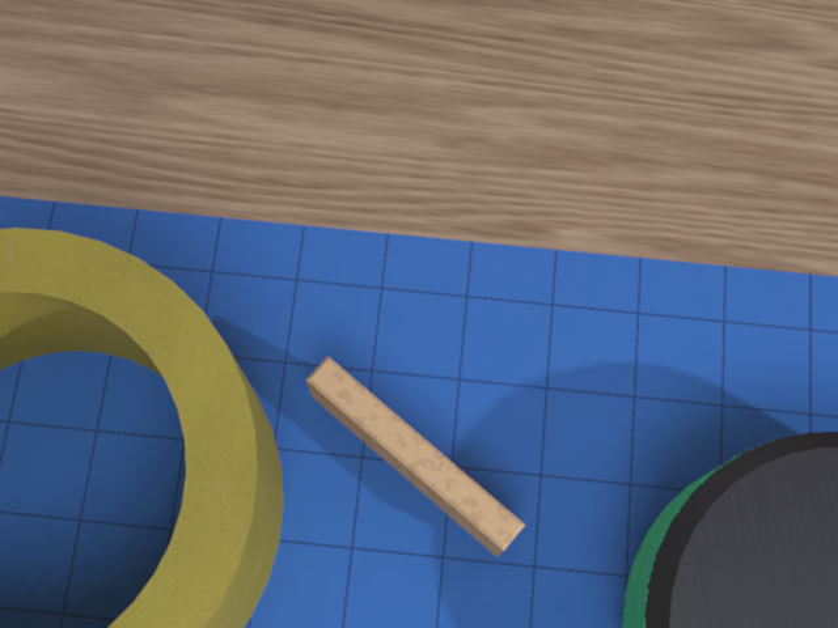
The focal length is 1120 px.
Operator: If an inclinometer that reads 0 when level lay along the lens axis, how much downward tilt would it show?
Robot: 73 degrees
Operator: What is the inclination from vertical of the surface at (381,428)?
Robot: 89 degrees
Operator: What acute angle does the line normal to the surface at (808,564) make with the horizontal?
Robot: 90 degrees
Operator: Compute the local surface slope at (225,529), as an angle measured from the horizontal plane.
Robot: 0 degrees
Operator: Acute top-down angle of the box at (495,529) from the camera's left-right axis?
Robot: 41 degrees
